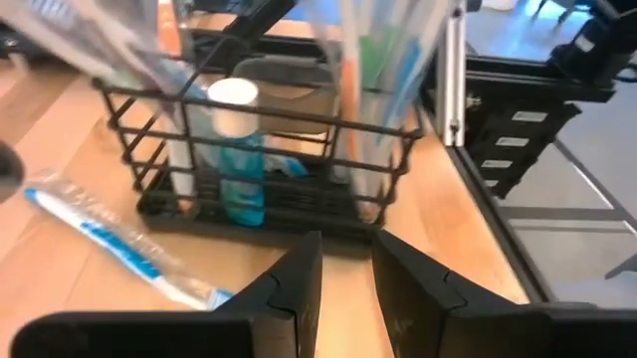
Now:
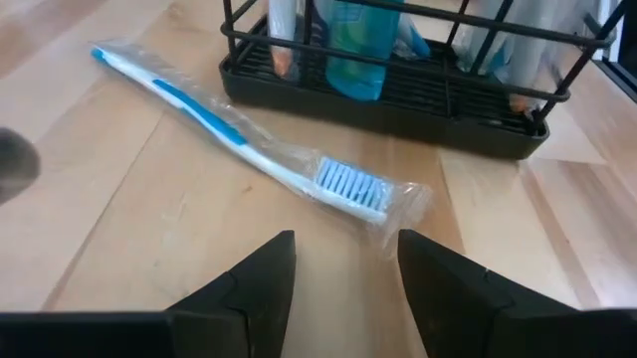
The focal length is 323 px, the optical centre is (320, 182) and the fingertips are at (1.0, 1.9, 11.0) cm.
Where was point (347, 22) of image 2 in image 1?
[230, 182]
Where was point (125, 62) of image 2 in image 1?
[56, 203]
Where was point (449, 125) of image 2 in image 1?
[316, 237]
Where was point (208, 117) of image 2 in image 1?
[129, 256]
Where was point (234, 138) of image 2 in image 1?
[149, 272]
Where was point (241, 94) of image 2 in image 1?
[156, 226]
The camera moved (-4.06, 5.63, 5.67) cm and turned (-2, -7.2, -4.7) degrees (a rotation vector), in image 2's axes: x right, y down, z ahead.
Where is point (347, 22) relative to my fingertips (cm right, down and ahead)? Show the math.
Same point in image 1: (230, 182)
Lens distortion: small
Corrected for the turn = (230, 182) rotated by (2, 7.2, 4.7) degrees = (273, 165)
Disparity in y = 165 − 22 = 143 px
Pixels from centre = 165 − 182 = -17 px
Depth = (focal length × move down − pixels from centre × move ahead) ÷ disparity = (323 × 5.63 − (-17) × 5.67) ÷ 143 = (1818.49 − (-96.39)) ÷ 143 = 1914.88 ÷ 143 = 13.4 cm
Right of the camera = (x − centre x) × depth ÷ focal length = (347 − 320) × 13.4 ÷ 323 = 1.1 cm
Down from the camera = (y − centre y) × depth ÷ focal length = (22 − 182) × 13.4 ÷ 323 = -6.6 cm
Offset = (right, down, depth) − fingertips = (1.1, -6.6, 13.4) − (1.0, 1.9, 11.0) = (0.1, -8.5, 2.4) cm
If I closed now, would that point be between the fingertips? no
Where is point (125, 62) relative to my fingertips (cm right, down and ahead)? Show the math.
Same point in image 1: (56, 203)
Lens distortion: small
Corrected for the turn = (56, 203) rotated by (2, 7.2, 4.7) degrees = (117, 172)
Disparity in y = 172 − 62 = 110 px
Pixels from centre = 172 − 182 = -10 px
Depth = (focal length × move down − pixels from centre × move ahead) ÷ disparity = (323 × 5.63 − (-10) × 5.67) ÷ 110 = (1818.49 − (-56.7)) ÷ 110 = 1875.19 ÷ 110 = 17.0 cm
Right of the camera = (x − centre x) × depth ÷ focal length = (125 − 320) × 17.0 ÷ 323 = -10.3 cm
Down from the camera = (y − centre y) × depth ÷ focal length = (62 − 182) × 17.0 ÷ 323 = -6.3 cm
Offset = (right, down, depth) − fingertips = (-10.3, -6.3, 17.0) − (1.0, 1.9, 11.0) = (-11.3, -8.2, 6.0) cm
If I closed now, would that point be between the fingertips? no
